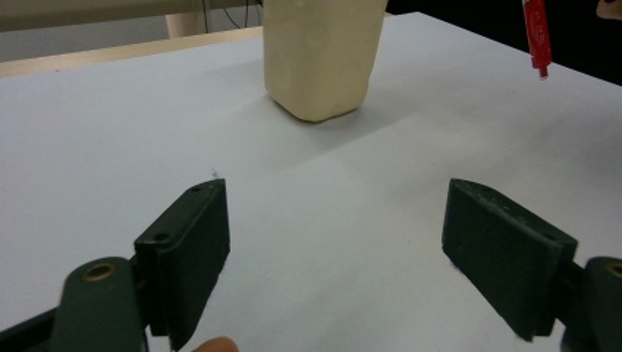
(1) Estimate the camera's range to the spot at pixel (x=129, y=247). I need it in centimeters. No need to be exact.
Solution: approx. 19 centimeters
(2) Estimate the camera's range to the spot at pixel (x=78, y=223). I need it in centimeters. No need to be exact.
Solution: approx. 20 centimeters
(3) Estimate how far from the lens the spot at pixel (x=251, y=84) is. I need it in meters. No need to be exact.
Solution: approx. 0.35 meters
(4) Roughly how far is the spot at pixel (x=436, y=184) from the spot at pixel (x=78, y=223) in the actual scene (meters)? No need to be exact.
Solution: approx. 0.26 meters
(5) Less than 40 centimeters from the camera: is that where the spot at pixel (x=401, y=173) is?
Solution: yes
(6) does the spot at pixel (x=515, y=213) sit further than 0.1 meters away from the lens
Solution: no
